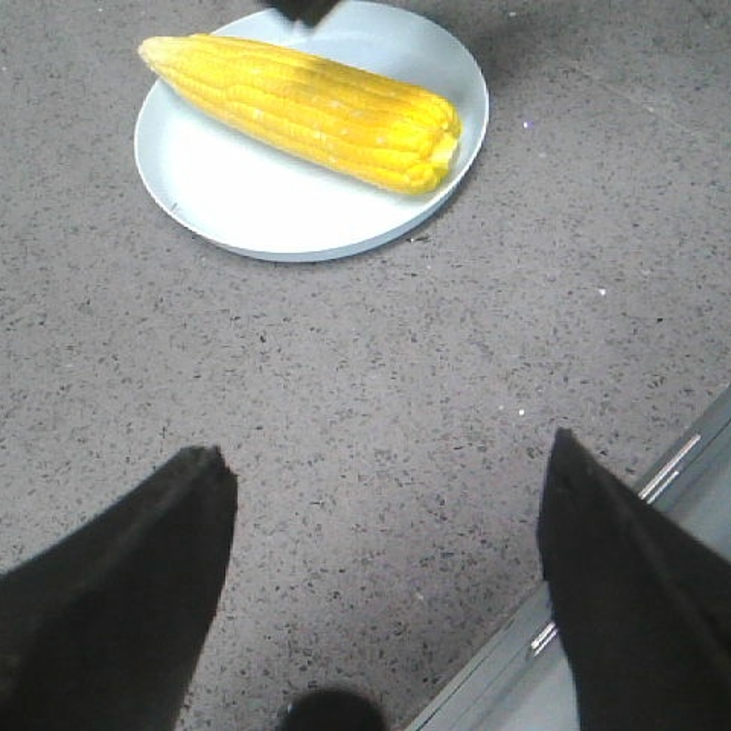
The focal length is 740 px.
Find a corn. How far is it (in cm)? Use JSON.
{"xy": [381, 130], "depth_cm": 34.5}
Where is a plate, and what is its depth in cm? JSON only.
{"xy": [267, 204], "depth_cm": 37.8}
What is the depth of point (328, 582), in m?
0.28
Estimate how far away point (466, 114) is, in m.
0.39
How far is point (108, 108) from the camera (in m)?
0.43
